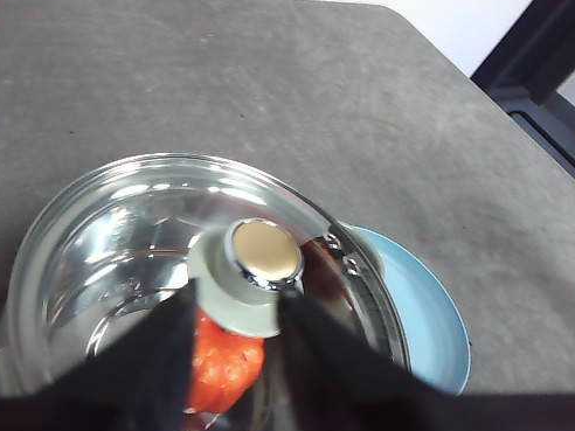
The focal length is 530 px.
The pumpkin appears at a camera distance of 304 millimeters.
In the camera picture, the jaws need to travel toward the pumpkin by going down.
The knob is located 132 millimeters from the end effector's fingertips.
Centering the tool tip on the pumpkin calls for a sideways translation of 7 millimeters left.
